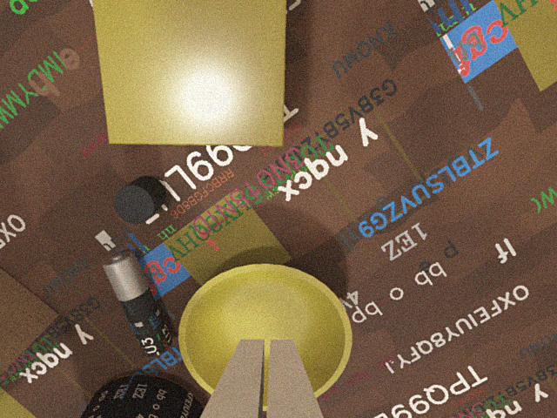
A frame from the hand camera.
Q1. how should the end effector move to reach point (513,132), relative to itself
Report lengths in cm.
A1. right: 10.3 / up: 6.2 / forward: 6.7

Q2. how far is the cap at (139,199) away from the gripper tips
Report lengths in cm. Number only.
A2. 8.1

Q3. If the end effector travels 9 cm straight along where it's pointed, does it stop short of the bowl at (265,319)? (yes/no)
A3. No

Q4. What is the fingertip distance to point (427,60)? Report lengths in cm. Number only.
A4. 12.9

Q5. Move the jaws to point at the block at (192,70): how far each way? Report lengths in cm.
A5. left: 2.1 / up: 8.5

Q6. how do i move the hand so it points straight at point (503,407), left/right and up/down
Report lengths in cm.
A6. right: 12.5 / down: 8.5

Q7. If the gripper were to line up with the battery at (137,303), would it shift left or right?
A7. left

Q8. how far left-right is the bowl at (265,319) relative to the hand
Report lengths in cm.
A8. left: 0.3

